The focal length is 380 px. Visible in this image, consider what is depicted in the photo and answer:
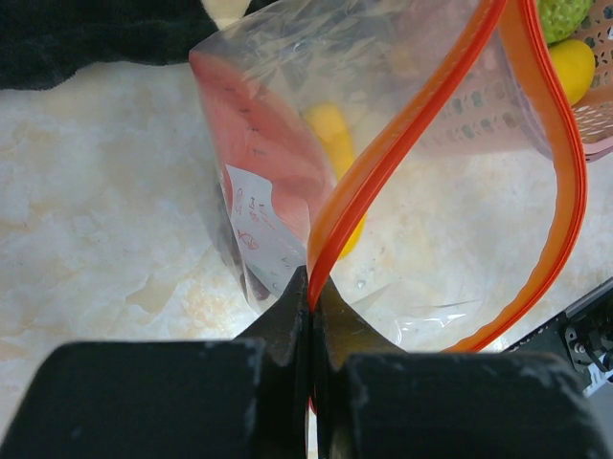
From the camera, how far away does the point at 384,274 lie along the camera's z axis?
15.70 inches

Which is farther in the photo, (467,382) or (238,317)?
(238,317)

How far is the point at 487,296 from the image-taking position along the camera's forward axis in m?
0.448

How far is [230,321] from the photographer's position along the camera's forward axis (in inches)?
13.58

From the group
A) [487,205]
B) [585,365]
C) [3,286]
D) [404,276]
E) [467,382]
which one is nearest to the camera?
[467,382]

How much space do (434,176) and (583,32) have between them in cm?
24.2

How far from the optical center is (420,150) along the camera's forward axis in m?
0.409

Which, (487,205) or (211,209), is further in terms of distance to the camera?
(487,205)

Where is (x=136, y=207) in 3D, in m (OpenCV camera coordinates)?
(-0.148, -0.019, 0.314)

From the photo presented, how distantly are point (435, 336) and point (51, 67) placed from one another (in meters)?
0.425

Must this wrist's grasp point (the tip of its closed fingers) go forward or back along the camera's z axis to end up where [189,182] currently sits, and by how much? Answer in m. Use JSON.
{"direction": "forward", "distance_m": 0.179}

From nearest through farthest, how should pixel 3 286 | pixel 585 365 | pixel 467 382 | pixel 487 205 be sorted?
pixel 467 382 < pixel 3 286 < pixel 487 205 < pixel 585 365

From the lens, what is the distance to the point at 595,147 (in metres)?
0.256

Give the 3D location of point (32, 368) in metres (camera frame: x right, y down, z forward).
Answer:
(-0.221, 0.110, 0.293)

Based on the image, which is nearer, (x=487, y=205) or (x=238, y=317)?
(x=238, y=317)

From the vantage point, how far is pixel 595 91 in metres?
0.421

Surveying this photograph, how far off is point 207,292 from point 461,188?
0.300m

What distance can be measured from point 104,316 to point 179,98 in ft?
0.641

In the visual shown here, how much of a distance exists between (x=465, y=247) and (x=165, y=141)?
13.39 inches

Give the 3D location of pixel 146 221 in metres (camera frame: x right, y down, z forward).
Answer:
(-0.141, -0.007, 0.317)

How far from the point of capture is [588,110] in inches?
15.52

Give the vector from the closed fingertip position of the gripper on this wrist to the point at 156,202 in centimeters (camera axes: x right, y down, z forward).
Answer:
(-13.4, -4.3, 17.0)

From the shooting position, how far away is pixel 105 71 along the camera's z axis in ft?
0.990

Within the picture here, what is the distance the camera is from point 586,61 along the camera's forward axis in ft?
1.317

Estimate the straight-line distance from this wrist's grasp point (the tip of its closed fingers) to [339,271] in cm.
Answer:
23.5

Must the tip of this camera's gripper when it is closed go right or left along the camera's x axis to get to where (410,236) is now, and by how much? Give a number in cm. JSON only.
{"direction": "right", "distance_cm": 10.7}

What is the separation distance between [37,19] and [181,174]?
143 mm
